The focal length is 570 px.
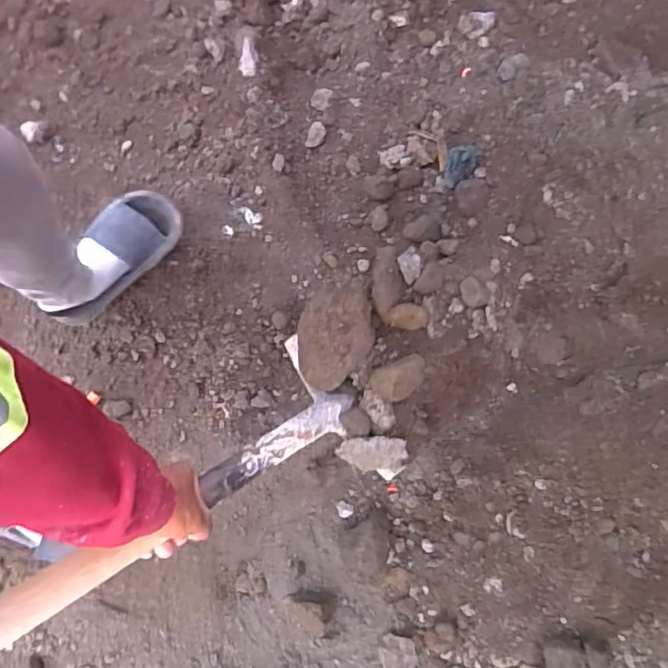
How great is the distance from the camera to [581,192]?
3.250 feet

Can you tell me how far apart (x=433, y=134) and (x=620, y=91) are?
32.3 cm

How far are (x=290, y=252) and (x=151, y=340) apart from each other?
297 mm

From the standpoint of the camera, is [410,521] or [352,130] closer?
[410,521]

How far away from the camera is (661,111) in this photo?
934 millimetres

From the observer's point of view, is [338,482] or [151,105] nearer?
[338,482]

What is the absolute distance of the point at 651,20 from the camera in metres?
1.001

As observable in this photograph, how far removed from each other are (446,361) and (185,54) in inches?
37.28

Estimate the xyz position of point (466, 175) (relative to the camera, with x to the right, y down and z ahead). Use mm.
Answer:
(248, -297, 1060)

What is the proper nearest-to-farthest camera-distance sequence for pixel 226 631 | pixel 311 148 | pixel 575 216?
pixel 226 631, pixel 575 216, pixel 311 148

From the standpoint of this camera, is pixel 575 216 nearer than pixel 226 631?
No

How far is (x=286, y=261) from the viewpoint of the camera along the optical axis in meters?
1.054

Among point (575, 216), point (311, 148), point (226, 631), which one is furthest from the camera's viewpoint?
point (311, 148)

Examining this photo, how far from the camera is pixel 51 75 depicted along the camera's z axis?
1.190 meters

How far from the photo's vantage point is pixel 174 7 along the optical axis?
1255mm

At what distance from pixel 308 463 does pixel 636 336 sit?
1.855 ft

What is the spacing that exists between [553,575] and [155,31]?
1328 millimetres

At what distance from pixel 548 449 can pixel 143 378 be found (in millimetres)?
677

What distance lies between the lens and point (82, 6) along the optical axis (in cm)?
129.7

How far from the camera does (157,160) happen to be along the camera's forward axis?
112.1 cm

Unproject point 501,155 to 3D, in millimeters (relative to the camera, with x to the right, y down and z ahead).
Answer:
(311, -331, 1047)

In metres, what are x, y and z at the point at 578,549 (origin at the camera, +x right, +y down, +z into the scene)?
(0.356, 0.315, 0.825)

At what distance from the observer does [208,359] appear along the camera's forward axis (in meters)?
0.987
